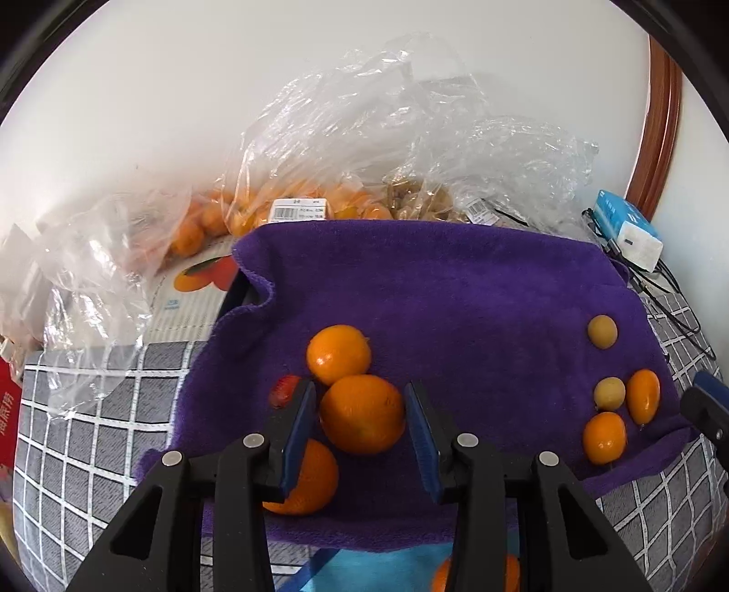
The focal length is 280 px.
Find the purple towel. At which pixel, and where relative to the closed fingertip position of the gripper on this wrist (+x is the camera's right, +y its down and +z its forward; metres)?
(456, 292), offset (0.076, -0.054, 0.082)

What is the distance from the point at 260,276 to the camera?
0.18m

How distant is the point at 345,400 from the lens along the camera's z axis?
0.402ft

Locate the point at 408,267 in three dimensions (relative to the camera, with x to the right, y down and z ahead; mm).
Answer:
(38, -39, 222)

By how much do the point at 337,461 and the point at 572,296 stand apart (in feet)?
0.81

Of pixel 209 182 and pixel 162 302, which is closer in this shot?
pixel 162 302

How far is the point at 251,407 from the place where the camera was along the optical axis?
15.3 centimetres

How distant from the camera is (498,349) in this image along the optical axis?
0.18m

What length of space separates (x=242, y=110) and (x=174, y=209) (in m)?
0.14

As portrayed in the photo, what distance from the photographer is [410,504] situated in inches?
4.76

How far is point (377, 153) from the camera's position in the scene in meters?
0.26

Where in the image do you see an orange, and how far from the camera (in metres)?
[362,413], 0.118 metres

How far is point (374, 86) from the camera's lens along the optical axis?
0.669 feet

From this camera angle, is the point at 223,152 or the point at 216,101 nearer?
the point at 216,101

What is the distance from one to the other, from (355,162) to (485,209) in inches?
5.54

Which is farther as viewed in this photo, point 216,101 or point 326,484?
point 216,101

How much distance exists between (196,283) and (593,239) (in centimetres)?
49.8

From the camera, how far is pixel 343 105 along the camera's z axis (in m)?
0.22

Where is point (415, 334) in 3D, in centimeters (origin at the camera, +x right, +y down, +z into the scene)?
(3.7, 1.3, 18.8)
